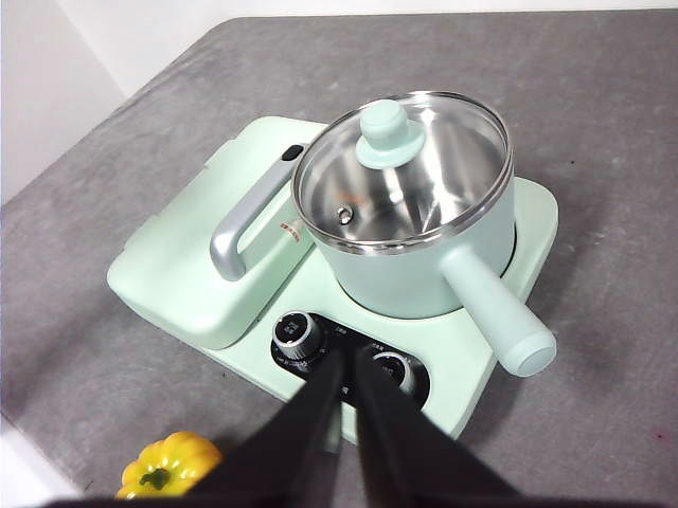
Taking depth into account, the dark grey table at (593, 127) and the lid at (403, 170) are 291mm apart.
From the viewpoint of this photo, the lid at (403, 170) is 320mm away.
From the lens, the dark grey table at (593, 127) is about 498mm away.
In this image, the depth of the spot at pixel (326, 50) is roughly 795mm.
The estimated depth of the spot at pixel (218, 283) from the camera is 396mm.
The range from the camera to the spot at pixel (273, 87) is 770mm.
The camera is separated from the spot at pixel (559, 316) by 383mm.
